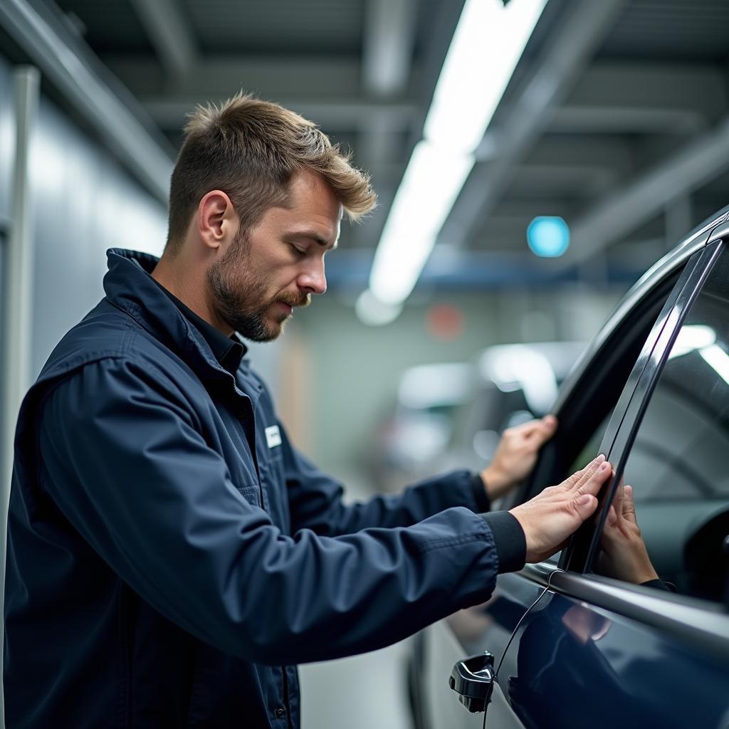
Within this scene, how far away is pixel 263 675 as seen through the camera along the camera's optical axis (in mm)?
1360

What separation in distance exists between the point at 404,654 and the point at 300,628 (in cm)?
365

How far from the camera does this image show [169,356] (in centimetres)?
131

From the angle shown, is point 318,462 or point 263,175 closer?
point 263,175

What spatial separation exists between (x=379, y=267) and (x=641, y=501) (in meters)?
6.13

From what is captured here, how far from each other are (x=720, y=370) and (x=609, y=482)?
26cm

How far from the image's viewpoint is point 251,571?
1.07 meters

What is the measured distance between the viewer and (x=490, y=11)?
109 inches

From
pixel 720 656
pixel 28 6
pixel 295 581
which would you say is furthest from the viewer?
pixel 28 6

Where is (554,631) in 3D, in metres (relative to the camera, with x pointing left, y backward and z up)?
(-0.28, -1.16, -0.40)

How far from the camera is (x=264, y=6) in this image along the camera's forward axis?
416cm

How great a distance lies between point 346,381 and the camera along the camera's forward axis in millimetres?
16141

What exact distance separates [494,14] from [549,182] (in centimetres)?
542

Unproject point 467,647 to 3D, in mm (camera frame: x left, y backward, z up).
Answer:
(-208, -1565, -572)

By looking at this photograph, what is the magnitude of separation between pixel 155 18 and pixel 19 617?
141 inches

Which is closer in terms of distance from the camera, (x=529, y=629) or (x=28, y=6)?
(x=529, y=629)

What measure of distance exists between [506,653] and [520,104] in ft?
11.5

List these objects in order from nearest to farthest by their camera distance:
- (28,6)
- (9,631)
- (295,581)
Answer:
(295,581)
(9,631)
(28,6)

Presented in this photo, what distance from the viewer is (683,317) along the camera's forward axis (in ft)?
4.03

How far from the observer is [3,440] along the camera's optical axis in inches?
103

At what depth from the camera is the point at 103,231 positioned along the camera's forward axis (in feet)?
11.8

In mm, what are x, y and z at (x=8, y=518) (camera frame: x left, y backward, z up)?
(589, -1284, -255)

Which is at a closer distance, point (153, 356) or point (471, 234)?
point (153, 356)
